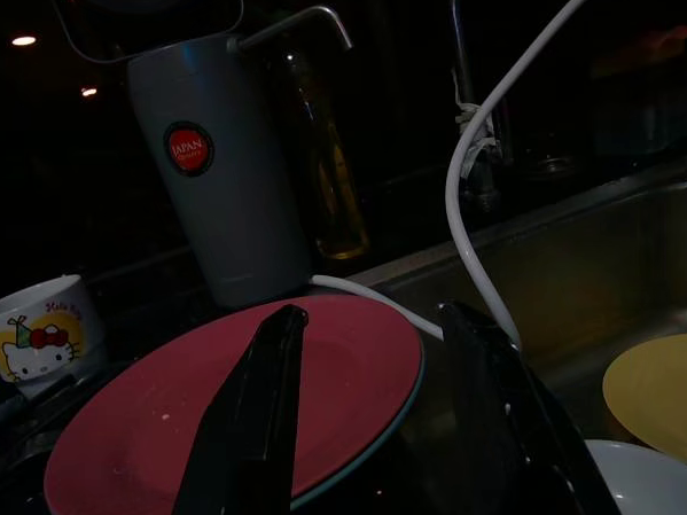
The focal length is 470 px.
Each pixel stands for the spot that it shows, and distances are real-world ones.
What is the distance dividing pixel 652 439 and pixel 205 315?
436 millimetres

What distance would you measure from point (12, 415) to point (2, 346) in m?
0.06

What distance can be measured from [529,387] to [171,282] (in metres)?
0.53

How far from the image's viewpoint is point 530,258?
53.5 centimetres

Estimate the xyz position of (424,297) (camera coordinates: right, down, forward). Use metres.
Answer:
(0.088, 0.043, 0.510)

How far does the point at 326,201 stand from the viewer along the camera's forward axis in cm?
51.0

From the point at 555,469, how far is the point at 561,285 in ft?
1.77

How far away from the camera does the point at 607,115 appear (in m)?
0.61

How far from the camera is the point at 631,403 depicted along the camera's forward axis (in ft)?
1.56

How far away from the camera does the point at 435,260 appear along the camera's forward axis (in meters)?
0.52

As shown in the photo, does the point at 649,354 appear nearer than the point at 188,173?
No

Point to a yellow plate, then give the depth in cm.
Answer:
(657, 390), 48.7 cm

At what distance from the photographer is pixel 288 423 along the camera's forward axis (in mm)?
78

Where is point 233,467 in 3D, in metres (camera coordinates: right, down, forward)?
(-0.015, 0.028, 0.063)

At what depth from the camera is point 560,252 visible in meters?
0.54

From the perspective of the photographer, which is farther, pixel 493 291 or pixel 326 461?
pixel 493 291

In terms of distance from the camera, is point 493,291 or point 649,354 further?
point 649,354

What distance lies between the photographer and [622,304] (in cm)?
57.9
